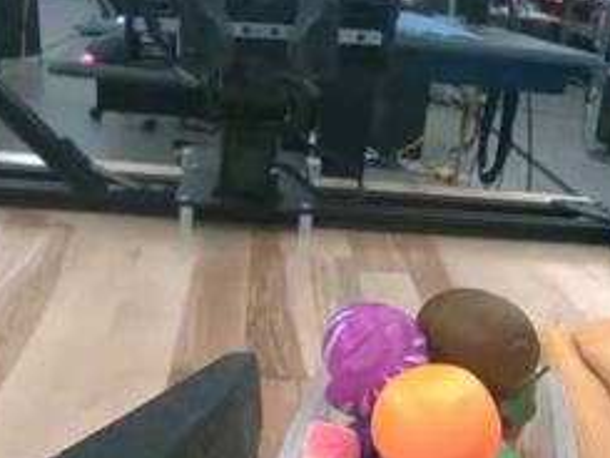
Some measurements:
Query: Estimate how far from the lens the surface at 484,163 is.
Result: From where the picture was taken, the surface at 484,163 is about 166.6 centimeters away.
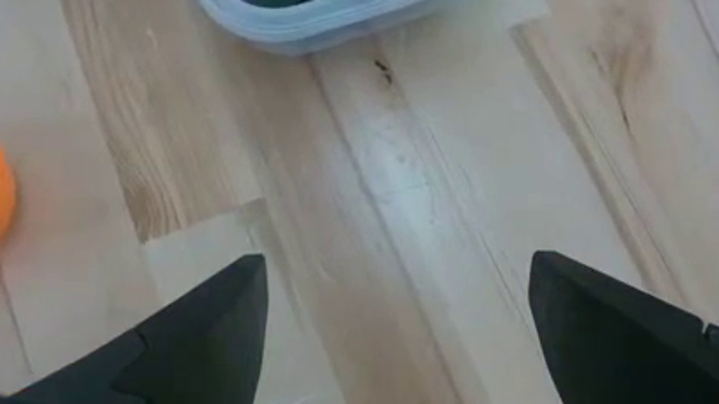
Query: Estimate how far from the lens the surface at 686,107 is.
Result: From where the picture was taken, the surface at 686,107 is about 22.2 centimeters away.
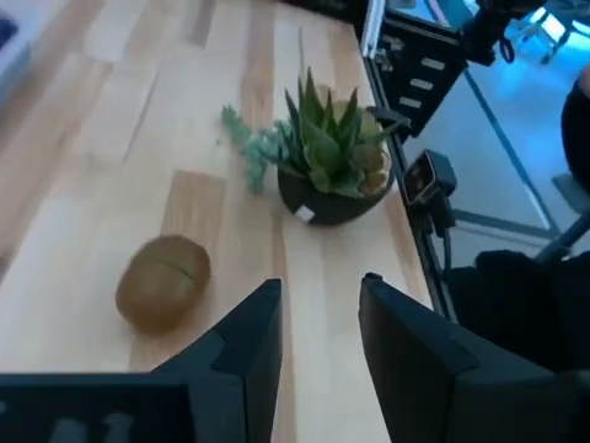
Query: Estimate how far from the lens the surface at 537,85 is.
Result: From where the picture was taken, the surface at 537,85 is about 359.8 centimeters away.
